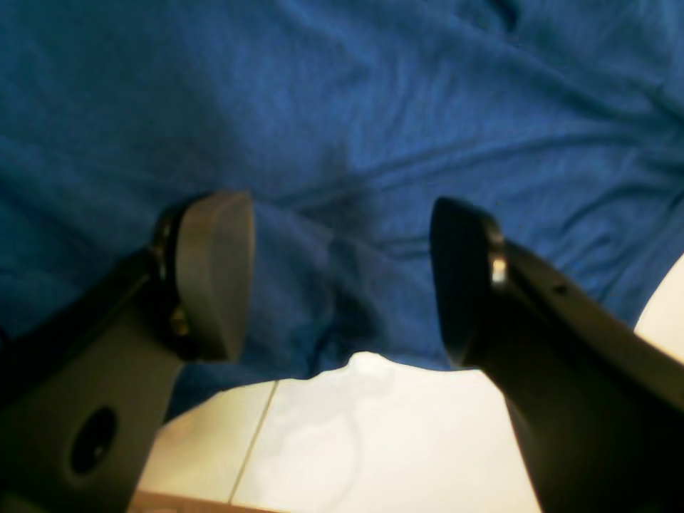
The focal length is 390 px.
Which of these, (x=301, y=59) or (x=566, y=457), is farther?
(x=301, y=59)

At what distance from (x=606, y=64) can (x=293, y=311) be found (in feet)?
0.708

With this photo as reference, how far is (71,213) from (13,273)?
0.120 ft

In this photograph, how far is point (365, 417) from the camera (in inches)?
8.75

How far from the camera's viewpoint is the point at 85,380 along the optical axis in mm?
61

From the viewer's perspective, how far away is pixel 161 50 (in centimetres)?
15.9

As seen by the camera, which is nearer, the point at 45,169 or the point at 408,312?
the point at 45,169

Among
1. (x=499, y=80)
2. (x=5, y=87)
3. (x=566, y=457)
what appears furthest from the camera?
(x=499, y=80)

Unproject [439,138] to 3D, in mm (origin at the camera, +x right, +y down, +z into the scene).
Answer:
(50, -60, 200)

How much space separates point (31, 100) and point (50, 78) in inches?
0.44

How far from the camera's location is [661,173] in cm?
23.9

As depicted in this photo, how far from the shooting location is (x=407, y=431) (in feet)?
0.760

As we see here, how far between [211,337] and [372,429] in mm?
167

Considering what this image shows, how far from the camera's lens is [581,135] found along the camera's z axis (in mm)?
219

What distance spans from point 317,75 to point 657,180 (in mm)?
216

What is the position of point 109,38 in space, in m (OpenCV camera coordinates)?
(-0.092, -0.086, 0.153)

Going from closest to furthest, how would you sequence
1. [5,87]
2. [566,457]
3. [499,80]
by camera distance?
[566,457]
[5,87]
[499,80]

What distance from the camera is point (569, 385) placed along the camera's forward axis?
0.064m

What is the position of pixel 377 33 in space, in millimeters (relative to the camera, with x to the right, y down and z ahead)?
(16, -104, 182)

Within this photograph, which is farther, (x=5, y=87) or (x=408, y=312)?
(x=408, y=312)

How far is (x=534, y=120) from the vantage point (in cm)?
21.0

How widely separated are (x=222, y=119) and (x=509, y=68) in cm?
14.6

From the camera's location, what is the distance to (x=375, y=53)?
18.4cm
